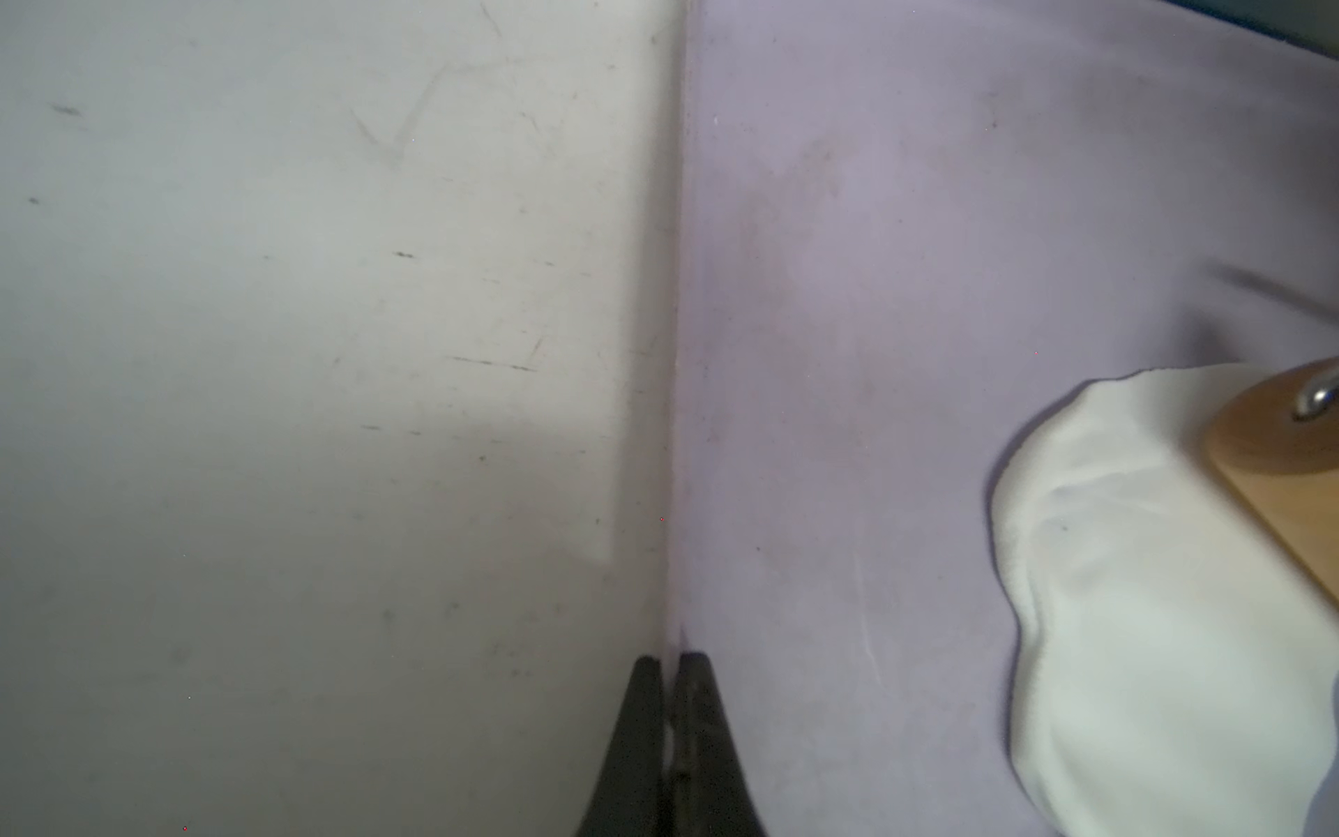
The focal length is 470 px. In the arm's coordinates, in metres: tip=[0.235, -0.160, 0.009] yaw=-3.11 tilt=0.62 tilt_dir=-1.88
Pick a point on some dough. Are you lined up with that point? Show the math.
Dough: pixel (1130, 579)
Where the gripper would land, going straight down: (658, 669)
Error right in the image ≈ 0.118 m
Error up in the image ≈ 0.013 m
Image right, in the arm's axes = (cos(yaw), sin(yaw)) = (cos(-3.11), sin(-3.11)) = (-1.000, -0.032)
Image up, in the arm's axes = (-sin(yaw), cos(yaw)) = (0.032, -1.000)
Move = error right × image right + error up × image up = 0.118 × (-1.000, -0.032) + 0.013 × (0.032, -1.000) = (-0.118, -0.017) m
New position = tip + move = (0.235, -0.160) + (-0.118, -0.017) = (0.117, -0.177) m
Distance to move = √((-0.118)² + (-0.017)²) = 0.119 m
Lined up (within 0.02 m)? 0.119 ≥ 0.02, so no
